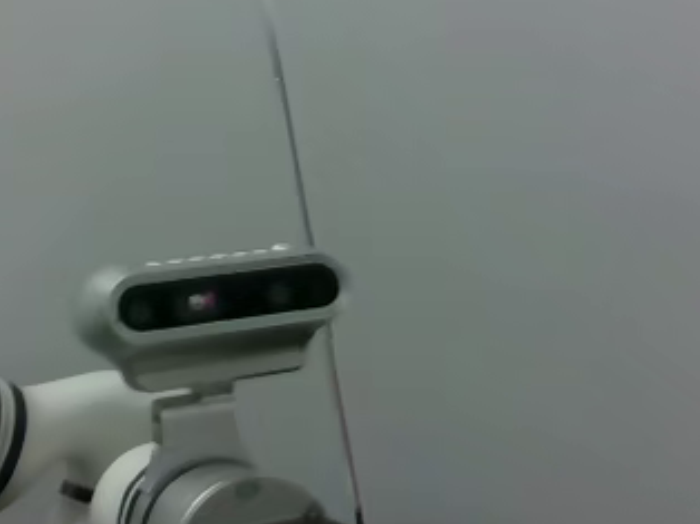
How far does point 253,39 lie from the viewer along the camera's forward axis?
0.775 meters

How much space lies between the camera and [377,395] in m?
0.793

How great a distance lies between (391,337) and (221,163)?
0.142 meters

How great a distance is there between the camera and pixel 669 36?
832mm

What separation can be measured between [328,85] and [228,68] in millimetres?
59

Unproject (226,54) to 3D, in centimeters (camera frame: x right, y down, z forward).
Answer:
(-7.1, -11.8, 77.1)

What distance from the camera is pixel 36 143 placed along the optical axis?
0.748 metres

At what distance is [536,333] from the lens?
2.667 feet

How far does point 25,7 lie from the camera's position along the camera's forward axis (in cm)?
74.7

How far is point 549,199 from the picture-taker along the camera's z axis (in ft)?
2.674

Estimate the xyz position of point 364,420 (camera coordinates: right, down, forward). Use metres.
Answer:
(0.009, 0.093, 0.791)

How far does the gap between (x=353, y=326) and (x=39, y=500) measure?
0.672ft

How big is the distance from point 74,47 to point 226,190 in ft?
0.377

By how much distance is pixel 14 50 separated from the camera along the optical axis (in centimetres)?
74.5

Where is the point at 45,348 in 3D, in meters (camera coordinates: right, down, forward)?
(-0.170, 0.049, 0.750)

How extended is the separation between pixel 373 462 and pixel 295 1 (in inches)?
10.72

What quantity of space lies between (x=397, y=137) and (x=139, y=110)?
0.151 metres

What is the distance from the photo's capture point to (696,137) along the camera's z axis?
83.6 centimetres
